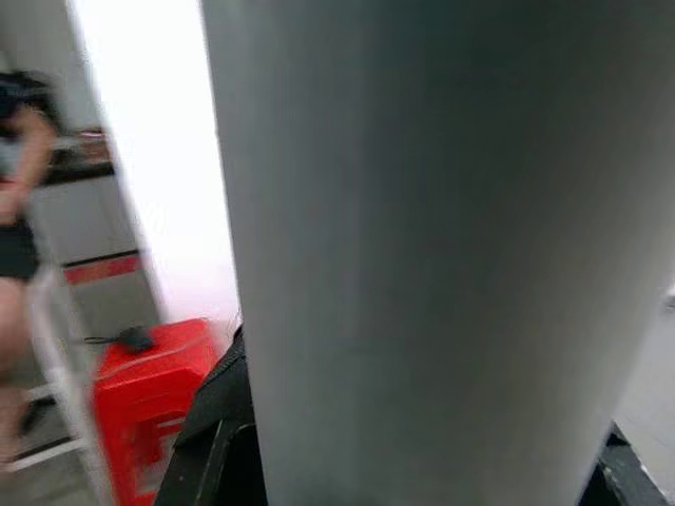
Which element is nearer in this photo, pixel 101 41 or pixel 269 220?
pixel 269 220

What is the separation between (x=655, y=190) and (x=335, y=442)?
0.05m

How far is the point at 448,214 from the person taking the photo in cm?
4.4

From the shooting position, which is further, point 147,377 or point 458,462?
point 147,377

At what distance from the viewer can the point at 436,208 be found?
0.144 ft

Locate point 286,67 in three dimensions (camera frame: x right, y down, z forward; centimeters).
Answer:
(-0.5, -1.8, 4.2)

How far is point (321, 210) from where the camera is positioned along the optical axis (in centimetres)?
4.6

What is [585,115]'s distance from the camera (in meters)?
0.04

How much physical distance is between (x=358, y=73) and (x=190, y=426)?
2.26 inches

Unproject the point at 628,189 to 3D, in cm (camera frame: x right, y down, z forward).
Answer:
(3.0, -0.6, 4.3)

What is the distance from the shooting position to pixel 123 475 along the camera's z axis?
943 millimetres

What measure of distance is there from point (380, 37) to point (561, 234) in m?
0.03

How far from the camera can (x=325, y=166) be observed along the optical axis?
44mm

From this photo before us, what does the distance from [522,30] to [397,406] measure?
44mm

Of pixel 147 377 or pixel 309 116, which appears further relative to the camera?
pixel 147 377

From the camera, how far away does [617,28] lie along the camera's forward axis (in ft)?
0.12

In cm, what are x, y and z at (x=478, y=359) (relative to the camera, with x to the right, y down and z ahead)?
(1.7, 1.4, 5.0)

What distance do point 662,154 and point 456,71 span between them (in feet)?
0.07

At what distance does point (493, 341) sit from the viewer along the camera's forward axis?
4.9cm

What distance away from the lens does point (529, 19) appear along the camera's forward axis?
38 mm

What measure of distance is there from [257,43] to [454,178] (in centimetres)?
2.4
